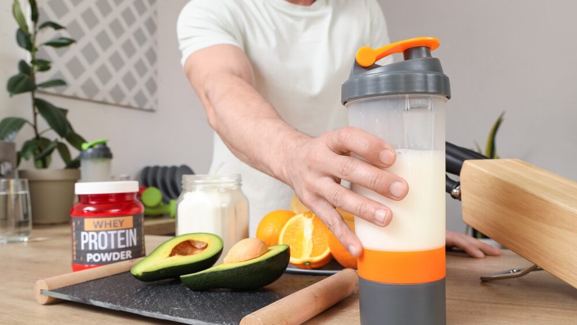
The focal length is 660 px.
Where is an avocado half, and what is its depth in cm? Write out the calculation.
Location: (242, 272)
Opposite edges: (183, 284), (289, 257)
Size in the image = √((289 - 183)² + (284 - 257)²) = 109 px
True size ≈ 12.0 cm
Depth = focal length × true size / size in the image = 660 × 12.0 / 109 = 72.7 cm
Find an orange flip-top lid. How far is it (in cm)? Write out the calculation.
Location: (392, 49)
Opposite edges: (356, 58), (438, 38)
Size in the image = √((438 - 356)² + (58 - 38)²) = 84 px
True size ≈ 7.6 cm
Depth = focal length × true size / size in the image = 660 × 7.6 / 84 = 59.7 cm
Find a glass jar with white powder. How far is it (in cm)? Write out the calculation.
Location: (213, 207)
Opposite edges: (182, 185), (248, 232)
Size in the image = √((248 - 182)² + (232 - 185)²) = 81 px
True size ≈ 11.2 cm
Depth = focal length × true size / size in the image = 660 × 11.2 / 81 = 91.3 cm
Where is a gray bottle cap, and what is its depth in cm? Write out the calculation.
Location: (398, 77)
Opposite edges: (341, 86), (442, 71)
Size in the image = √((442 - 341)² + (86 - 71)²) = 102 px
True size ≈ 8.9 cm
Depth = focal length × true size / size in the image = 660 × 8.9 / 102 = 57.6 cm
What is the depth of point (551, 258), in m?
0.692
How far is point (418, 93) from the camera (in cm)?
58.0
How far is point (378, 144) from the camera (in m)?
0.583
